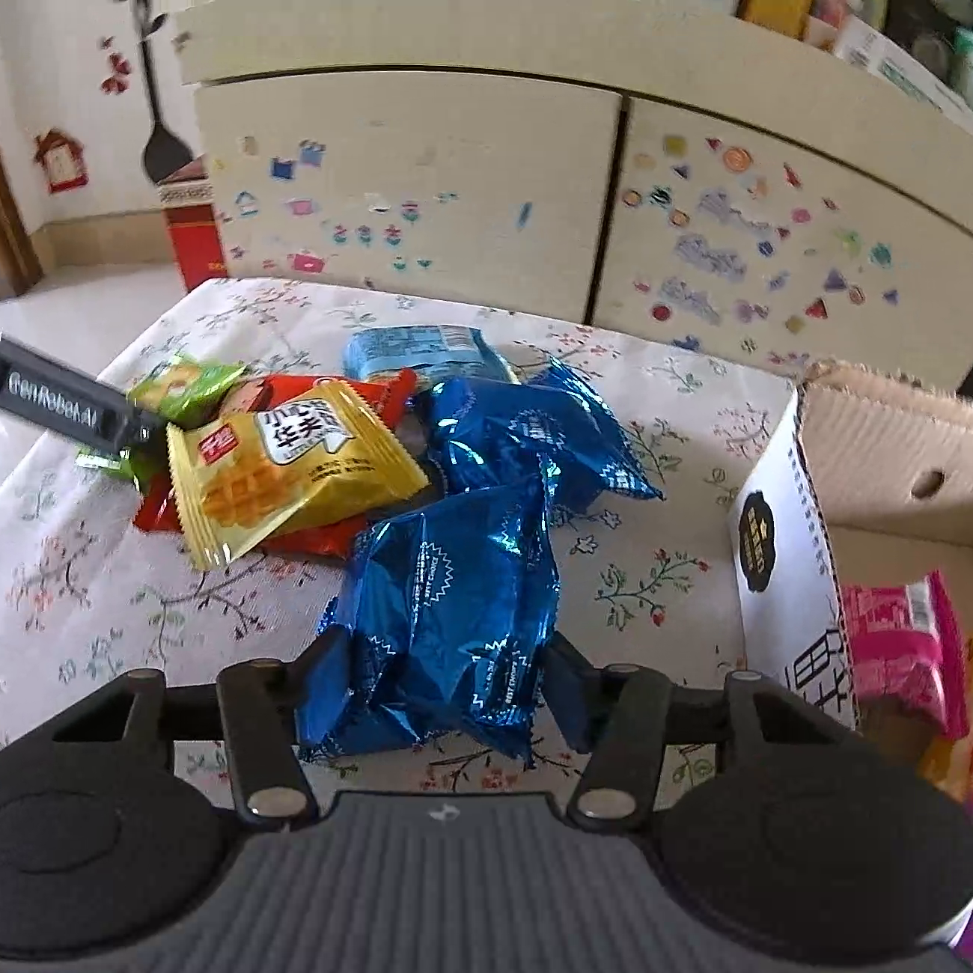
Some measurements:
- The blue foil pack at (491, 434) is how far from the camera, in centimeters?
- The depth is 19.7 cm.
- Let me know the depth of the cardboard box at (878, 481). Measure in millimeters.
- About 183 mm.
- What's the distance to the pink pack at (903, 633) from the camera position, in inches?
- I'd say 5.2 in.
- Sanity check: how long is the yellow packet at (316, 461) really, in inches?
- 3.1 in end to end.
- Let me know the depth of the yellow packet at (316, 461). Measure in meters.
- Looks like 0.185 m.
